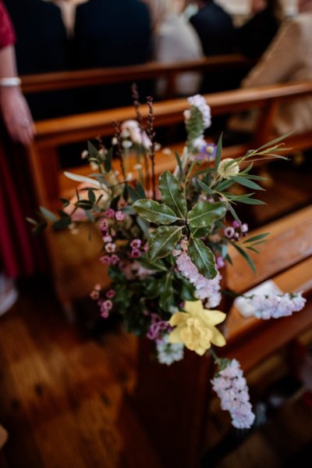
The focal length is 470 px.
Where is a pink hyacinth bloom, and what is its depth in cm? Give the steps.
Pixel: (234, 394)
Endpoints: (227, 364), (245, 428)
Span in the image = √((245 − 227)² + (428 − 364)²) = 66 px
Physical span ≈ 8.5 cm
Depth = focal length × physical span / span in the image = 470 × 8.5 / 66 = 60.5 cm
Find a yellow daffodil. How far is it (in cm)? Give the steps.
Pixel: (196, 327)
Endpoints: (169, 320), (223, 336)
Span in the image = √((223 − 169)² + (336 − 320)²) = 56 px
Physical span ≈ 7.3 cm
Depth = focal length × physical span / span in the image = 470 × 7.3 / 56 = 61.3 cm
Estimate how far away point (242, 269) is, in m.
0.700
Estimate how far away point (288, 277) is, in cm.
76.8
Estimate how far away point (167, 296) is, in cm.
62.3
